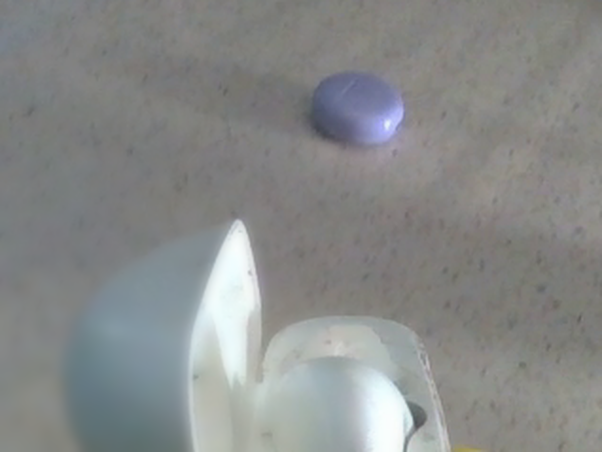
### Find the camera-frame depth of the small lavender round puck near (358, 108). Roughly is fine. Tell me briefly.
Approximately 38 cm.

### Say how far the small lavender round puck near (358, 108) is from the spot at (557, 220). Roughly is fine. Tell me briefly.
Looks like 12 cm.

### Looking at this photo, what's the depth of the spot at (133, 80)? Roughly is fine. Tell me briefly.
About 42 cm.

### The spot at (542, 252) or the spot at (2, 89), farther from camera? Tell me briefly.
That would be the spot at (2, 89).

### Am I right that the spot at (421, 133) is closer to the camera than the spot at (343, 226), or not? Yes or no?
No

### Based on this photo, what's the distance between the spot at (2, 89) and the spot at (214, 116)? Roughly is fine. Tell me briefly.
Approximately 11 cm.

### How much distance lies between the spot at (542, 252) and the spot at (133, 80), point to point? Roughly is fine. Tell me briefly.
roughly 24 cm

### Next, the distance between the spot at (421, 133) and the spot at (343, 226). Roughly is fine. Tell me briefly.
9 cm

